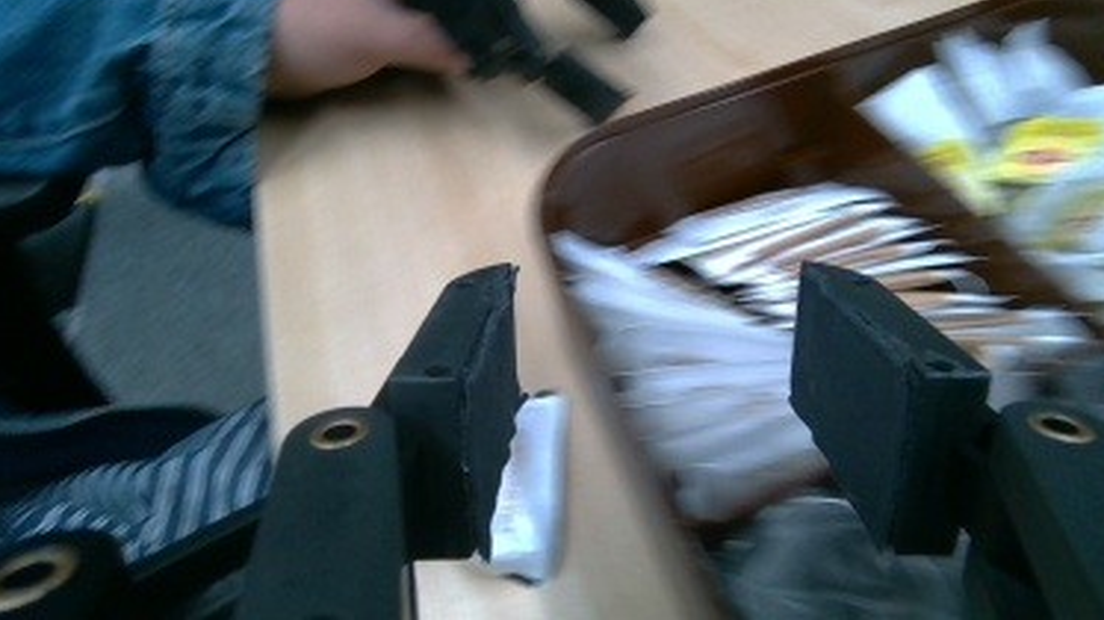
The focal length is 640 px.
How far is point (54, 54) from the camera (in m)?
0.27
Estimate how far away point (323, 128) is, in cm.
33.6
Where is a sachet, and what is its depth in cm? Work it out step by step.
Position in the image: (532, 488)
Opposite edges: (511, 575), (565, 397)
Apparent span = √((565 - 511)² + (575 - 397)²) = 186 px
Physical span ≈ 6.0 cm
Depth = focal length × physical span / apparent span = 640 × 6.0 / 186 = 20.6 cm
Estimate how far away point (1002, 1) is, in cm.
24.5
